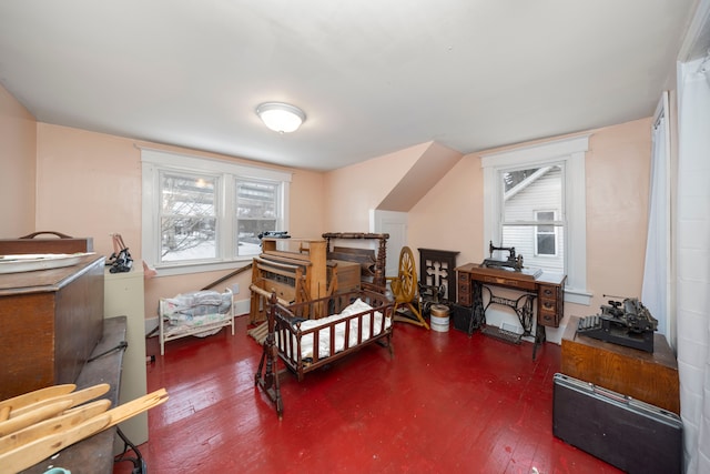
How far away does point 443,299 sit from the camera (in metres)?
3.61

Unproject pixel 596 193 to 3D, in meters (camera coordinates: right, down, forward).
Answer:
(2.47, -0.44, 2.57)

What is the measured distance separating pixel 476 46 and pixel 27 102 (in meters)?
3.39

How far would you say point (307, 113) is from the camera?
2225 millimetres

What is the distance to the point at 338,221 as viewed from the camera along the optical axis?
4270 mm

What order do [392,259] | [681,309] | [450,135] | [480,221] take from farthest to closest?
[392,259], [480,221], [450,135], [681,309]

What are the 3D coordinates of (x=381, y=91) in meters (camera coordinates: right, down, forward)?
(0.20, -1.09, 1.88)

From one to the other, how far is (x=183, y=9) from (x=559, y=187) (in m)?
3.63

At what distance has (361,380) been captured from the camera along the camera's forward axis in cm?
218

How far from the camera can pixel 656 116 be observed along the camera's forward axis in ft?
6.60

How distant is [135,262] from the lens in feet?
6.46

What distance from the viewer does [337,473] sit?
4.50 feet

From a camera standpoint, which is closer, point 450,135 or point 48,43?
point 48,43

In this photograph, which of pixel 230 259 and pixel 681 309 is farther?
pixel 230 259

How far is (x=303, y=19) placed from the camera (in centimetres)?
124

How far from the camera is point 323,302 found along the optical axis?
271cm

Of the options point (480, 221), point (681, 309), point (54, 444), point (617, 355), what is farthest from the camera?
point (480, 221)

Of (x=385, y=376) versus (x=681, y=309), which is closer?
(x=681, y=309)

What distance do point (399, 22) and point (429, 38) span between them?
0.67 feet

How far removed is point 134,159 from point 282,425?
3.19 metres

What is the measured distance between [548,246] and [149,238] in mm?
4813

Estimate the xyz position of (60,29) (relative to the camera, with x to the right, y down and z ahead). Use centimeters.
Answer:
(-151, -107, 129)

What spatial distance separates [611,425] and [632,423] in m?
0.10
